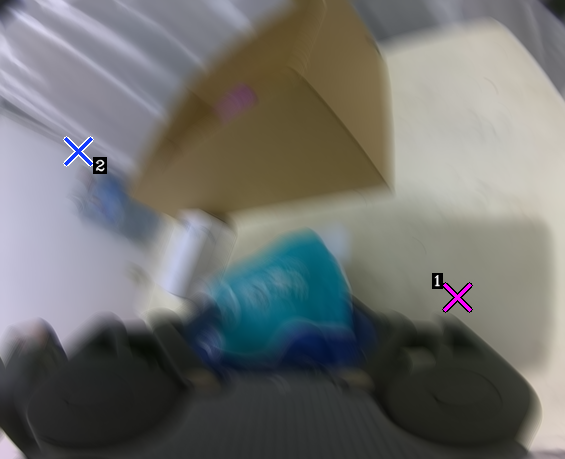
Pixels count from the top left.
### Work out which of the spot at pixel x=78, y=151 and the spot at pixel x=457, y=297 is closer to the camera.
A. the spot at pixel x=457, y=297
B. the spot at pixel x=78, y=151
A

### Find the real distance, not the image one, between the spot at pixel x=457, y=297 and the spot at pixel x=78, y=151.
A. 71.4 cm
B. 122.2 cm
B

